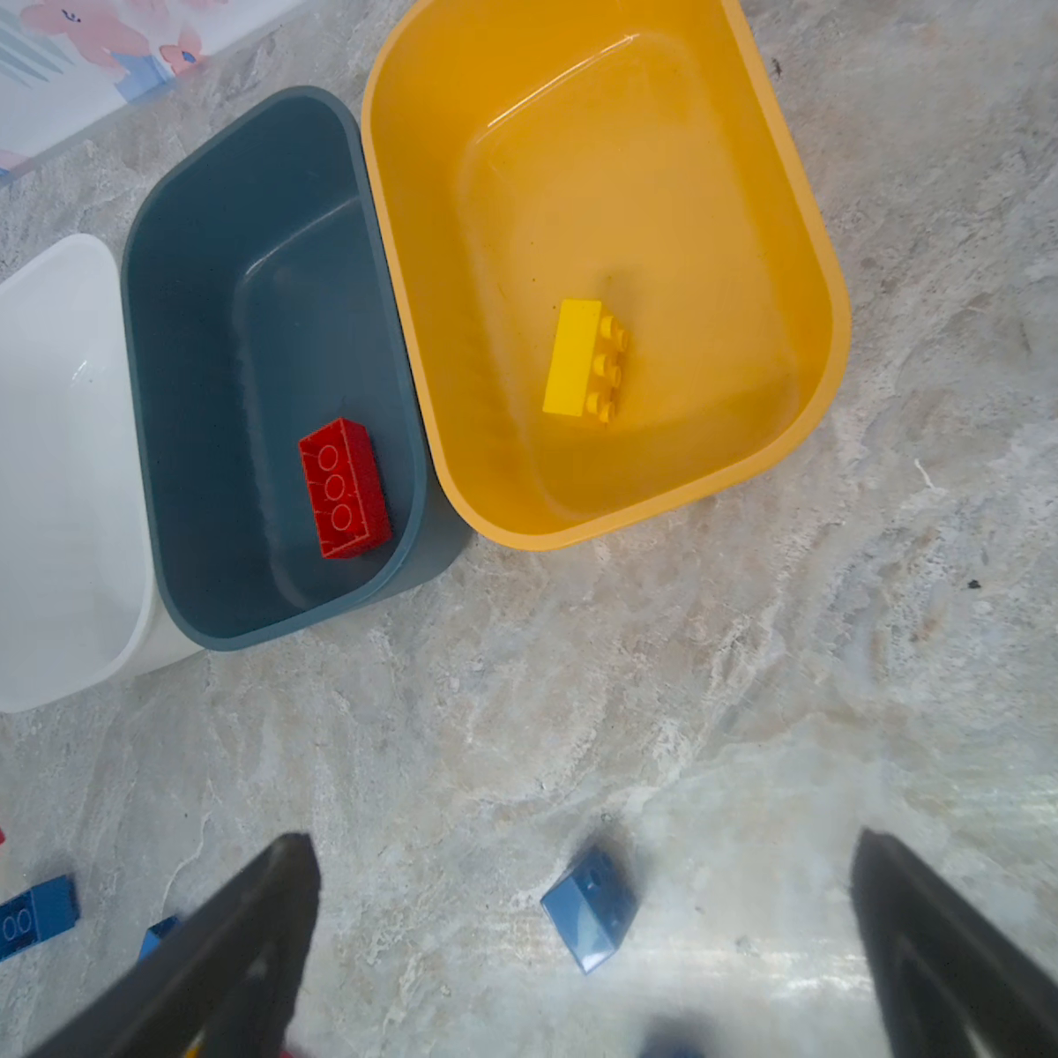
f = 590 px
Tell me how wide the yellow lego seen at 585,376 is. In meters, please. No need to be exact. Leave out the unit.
0.03

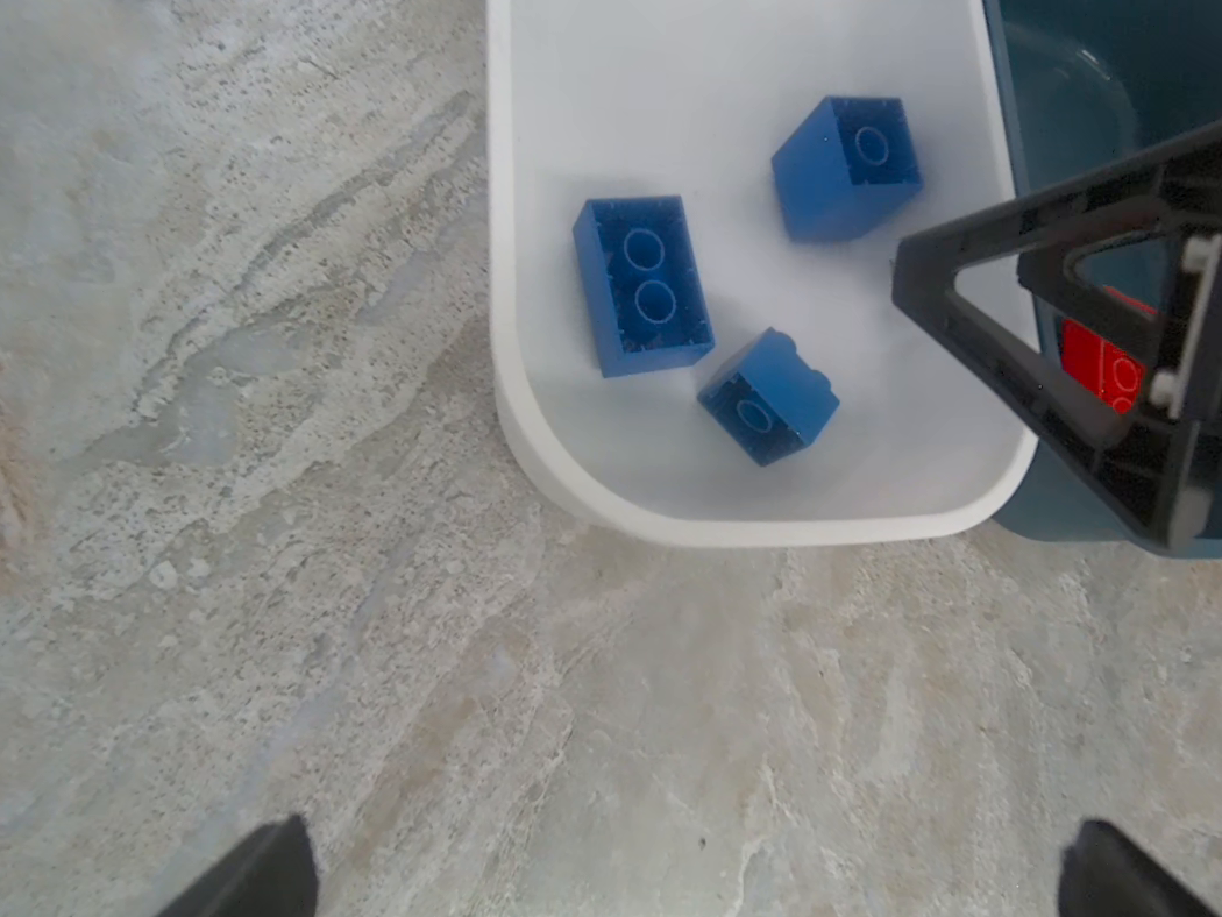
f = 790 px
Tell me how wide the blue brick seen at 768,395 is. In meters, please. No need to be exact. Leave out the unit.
0.03

